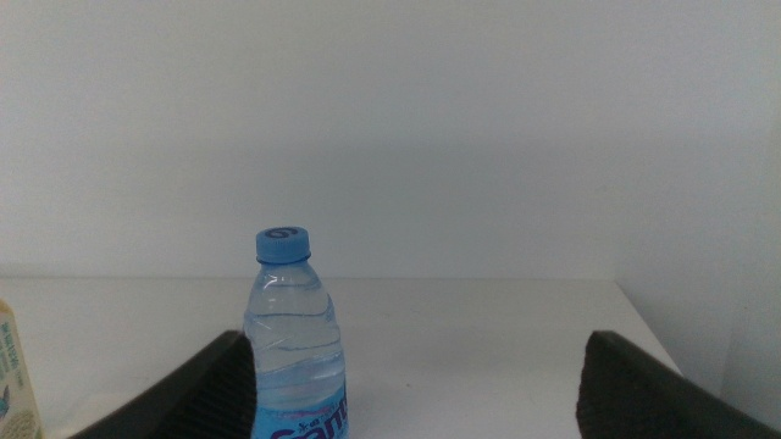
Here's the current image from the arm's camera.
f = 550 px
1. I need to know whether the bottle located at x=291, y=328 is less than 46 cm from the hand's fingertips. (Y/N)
Y
